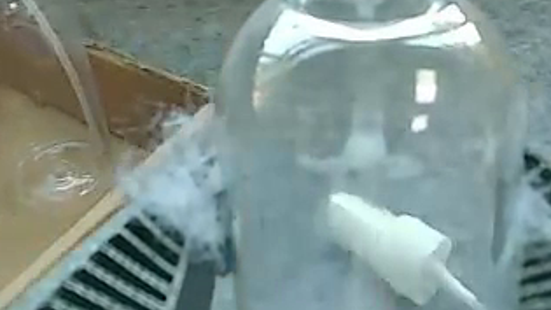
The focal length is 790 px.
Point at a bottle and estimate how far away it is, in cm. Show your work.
Location: (369, 162)
Edge pixels: (226, 166), (520, 166)
Apparent span = 520 − 226 = 294 px
True span ≈ 4.2 cm
Depth = focal length × true span / apparent span = 790 × 4.2 / 294 = 11.3 cm
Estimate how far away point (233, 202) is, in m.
0.115
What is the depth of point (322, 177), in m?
0.109
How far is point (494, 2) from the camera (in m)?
0.381
